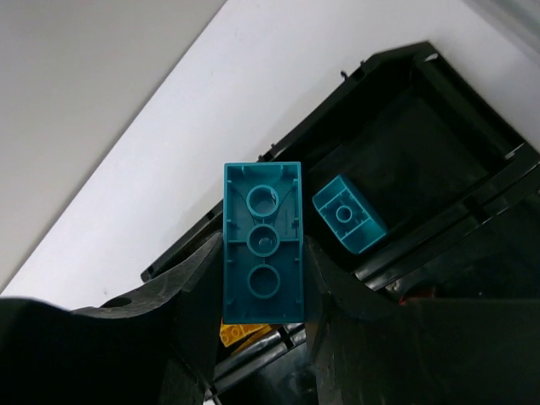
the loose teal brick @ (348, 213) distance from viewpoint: 0.273 meters
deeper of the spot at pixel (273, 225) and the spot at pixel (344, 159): the spot at pixel (344, 159)
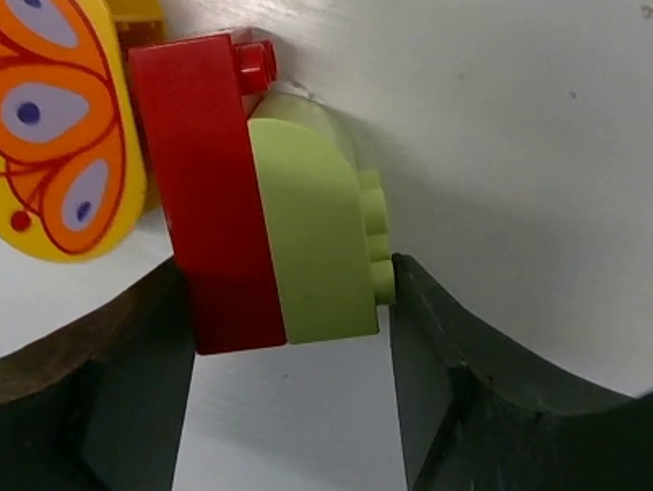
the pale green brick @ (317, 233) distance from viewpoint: 0.123 meters
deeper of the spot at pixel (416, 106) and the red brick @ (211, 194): the spot at pixel (416, 106)
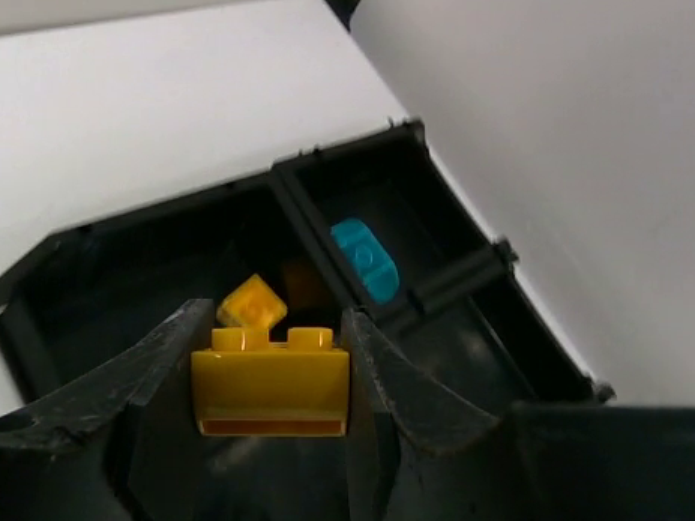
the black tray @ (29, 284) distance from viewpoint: 0.298 meters
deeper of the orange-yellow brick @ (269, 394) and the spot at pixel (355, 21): the spot at pixel (355, 21)
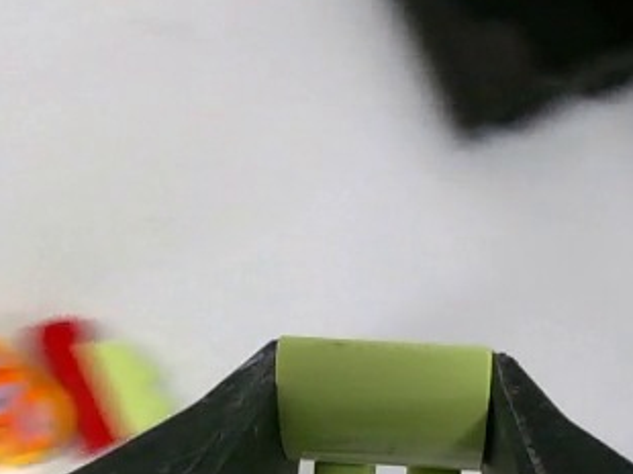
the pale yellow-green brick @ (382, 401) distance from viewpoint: 0.128 meters
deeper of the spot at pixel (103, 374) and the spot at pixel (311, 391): the spot at pixel (103, 374)
